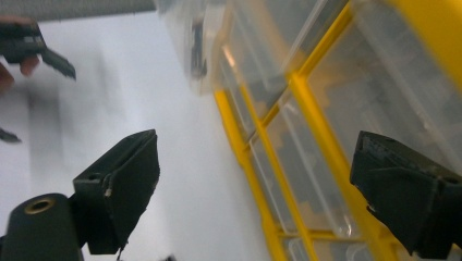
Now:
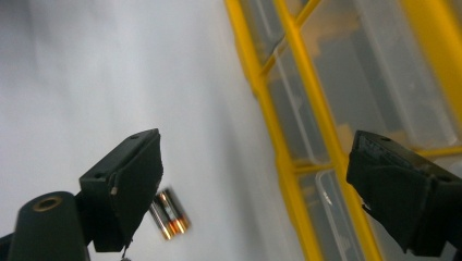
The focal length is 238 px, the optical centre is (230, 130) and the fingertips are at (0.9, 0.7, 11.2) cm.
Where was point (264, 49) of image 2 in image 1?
[245, 128]
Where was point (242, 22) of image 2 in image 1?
[227, 106]
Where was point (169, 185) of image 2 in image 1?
[171, 254]
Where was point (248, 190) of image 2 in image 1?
[240, 253]
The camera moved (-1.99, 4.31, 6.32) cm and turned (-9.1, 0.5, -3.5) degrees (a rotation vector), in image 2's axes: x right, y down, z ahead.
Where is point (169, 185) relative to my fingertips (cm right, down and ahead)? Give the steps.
In image 1: (171, 254)
Lens distortion: small, but the point shifts too little to triangulate reliably
Depth by eye ≈ 26.7 cm
Right of the camera = (x − centre x) × depth ÷ focal length = (169 − 230) × 26.7 ÷ 238 = -6.8 cm
Down from the camera = (y − centre y) × depth ÷ focal length = (185 − 130) × 26.7 ÷ 238 = 6.2 cm
Offset = (right, down, depth) − fingertips = (-6.8, 6.2, 26.7) − (0.9, 0.7, 11.2) = (-7.7, 5.5, 15.5) cm
Between the fingers? no
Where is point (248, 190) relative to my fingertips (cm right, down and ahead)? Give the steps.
In image 1: (240, 253)
Lens distortion: small
Corrected for the turn = (240, 253) rotated by (9.1, -0.5, 3.5) degrees = (231, 209)
Shift in y = 209 − 190 = 19 px
Pixels from centre = 209 − 130 = 79 px
Depth = (focal length × move down − pixels from centre × move ahead) ÷ shift = (238 × 4.31 − 79 × 6.32) ÷ 19 = (1025.78 − 499.28) ÷ 19 = 526.5 ÷ 19 = 27.7 cm
Right of the camera ≈ 2.2 cm
Down from the camera ≈ 7.1 cm
Offset = (right, down, depth) − fingertips = (2.2, 7.1, 27.7) − (0.9, 0.7, 11.2) = (1.3, 6.4, 16.5) cm
Between the fingers? no
